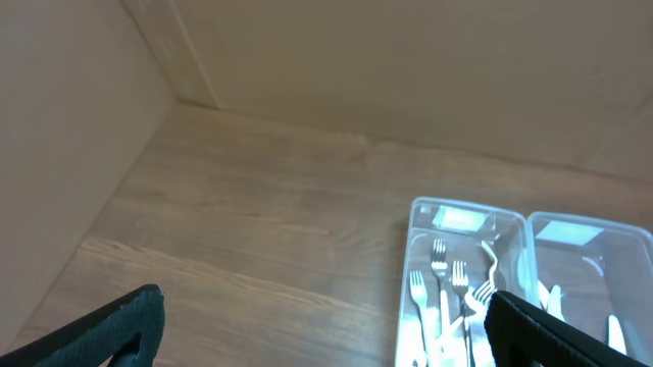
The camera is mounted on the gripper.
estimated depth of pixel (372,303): 57.1 cm
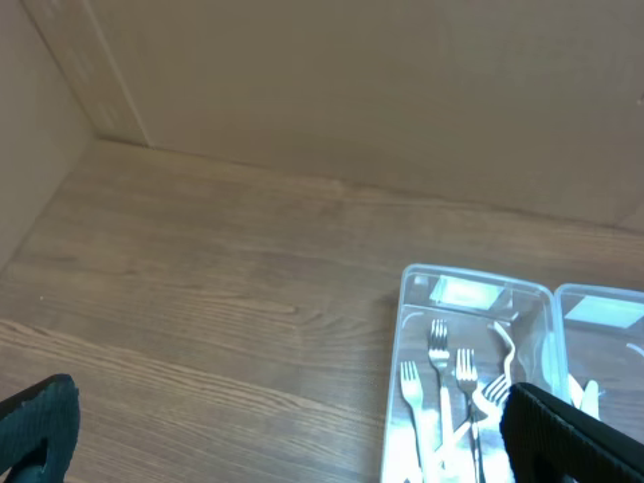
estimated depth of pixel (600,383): 59.7 cm
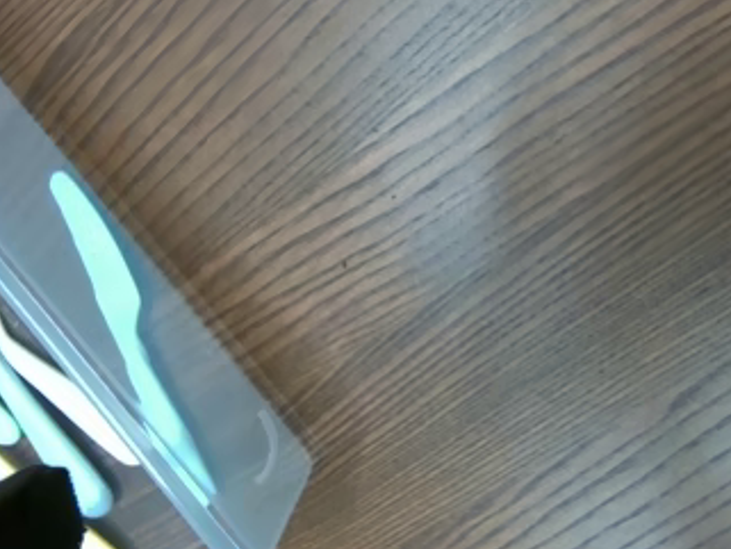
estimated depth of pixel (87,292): 34.5 cm
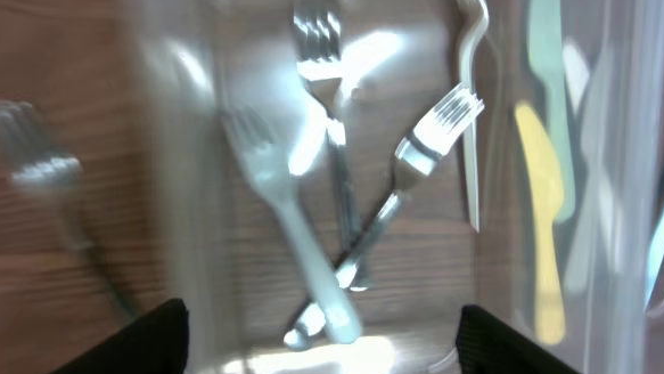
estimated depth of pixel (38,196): 19.6 cm
